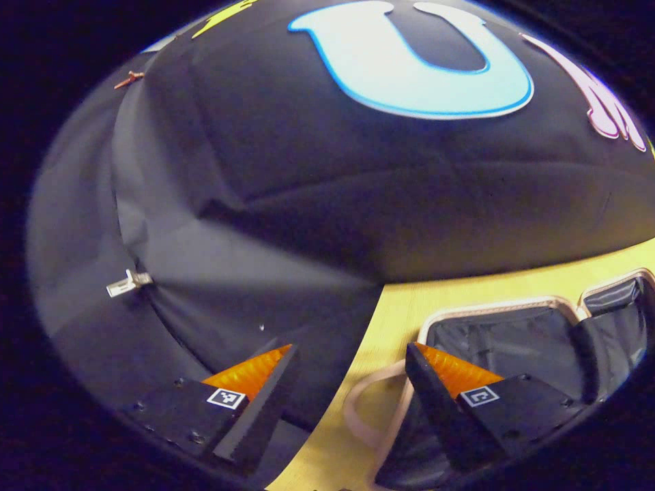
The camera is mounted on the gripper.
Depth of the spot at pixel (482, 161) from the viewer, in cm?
Around 20.0 cm.
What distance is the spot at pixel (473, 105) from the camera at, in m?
0.150 m.
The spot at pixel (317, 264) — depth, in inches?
Roughly 16.5 in.
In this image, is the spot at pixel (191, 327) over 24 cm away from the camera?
yep
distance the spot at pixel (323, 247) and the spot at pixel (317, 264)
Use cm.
It's about 5.3 cm.
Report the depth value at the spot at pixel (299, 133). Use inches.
The camera is 9.7 in from the spot at pixel (299, 133).
